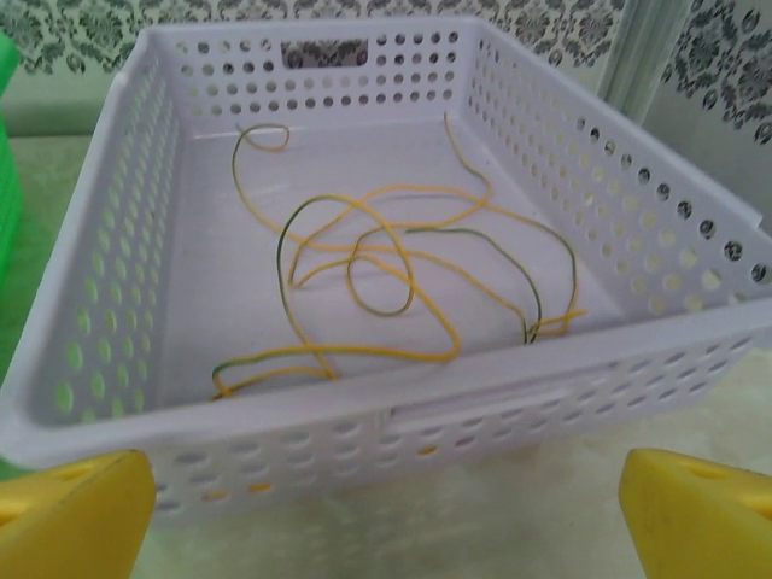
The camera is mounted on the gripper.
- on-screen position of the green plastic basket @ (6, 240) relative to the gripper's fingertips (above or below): above
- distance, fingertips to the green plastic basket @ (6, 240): 0.29 m
